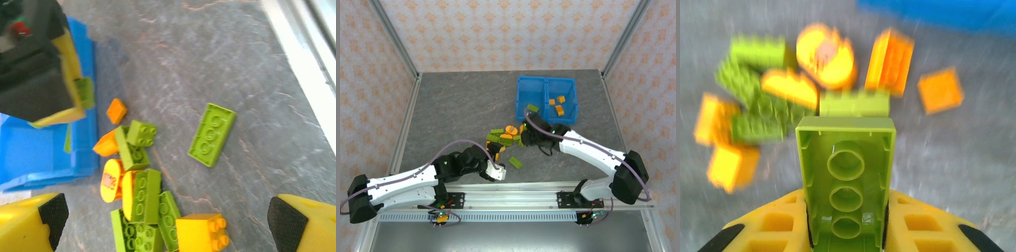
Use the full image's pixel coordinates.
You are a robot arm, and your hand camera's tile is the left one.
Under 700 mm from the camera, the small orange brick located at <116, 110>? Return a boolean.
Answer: true
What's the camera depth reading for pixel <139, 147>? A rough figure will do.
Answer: 306 mm
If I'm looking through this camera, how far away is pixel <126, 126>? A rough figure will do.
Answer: 311 mm
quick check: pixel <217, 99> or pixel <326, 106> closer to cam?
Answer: pixel <326, 106>
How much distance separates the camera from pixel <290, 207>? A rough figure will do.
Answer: 79 mm
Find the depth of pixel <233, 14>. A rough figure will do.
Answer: 240 mm
